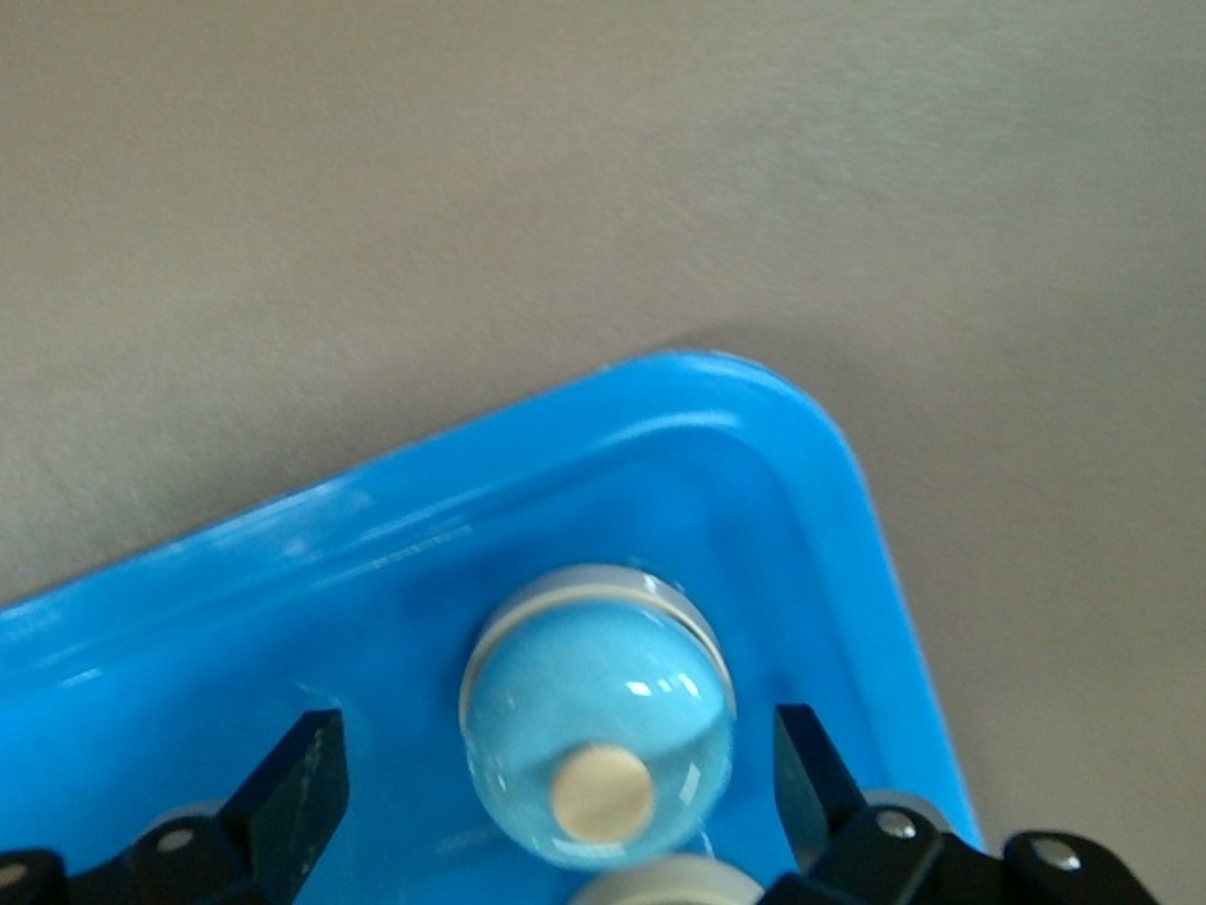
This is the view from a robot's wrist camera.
The real-world width of the blue bell at (602, 713) is close to 5.7 centimeters.
The distance from the camera to the tray at (285, 564) is 14.4 centimeters.
In the real scene, the tray at (285, 564) and the blue bell at (602, 713) are separated by 6.9 centimeters, point to point.
Seen from the camera, the blue bell at (602, 713) lies at a depth of 14.2 centimeters.
